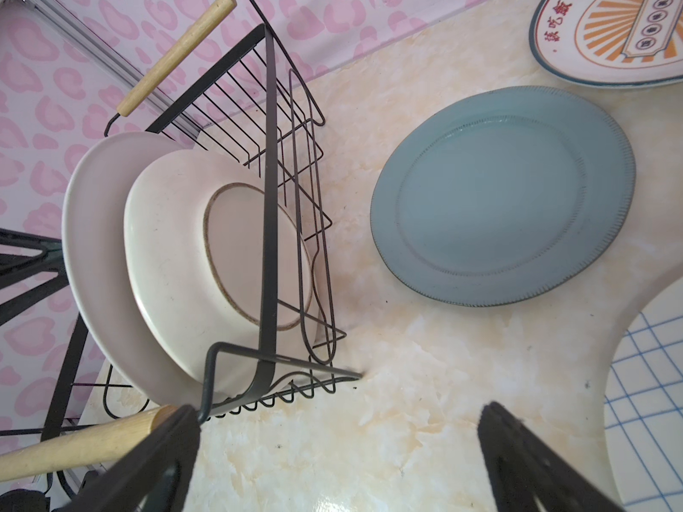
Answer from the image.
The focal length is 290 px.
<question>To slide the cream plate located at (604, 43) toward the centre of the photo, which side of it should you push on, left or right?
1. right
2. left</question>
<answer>1</answer>
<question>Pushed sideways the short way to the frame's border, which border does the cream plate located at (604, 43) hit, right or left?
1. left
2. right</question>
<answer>2</answer>
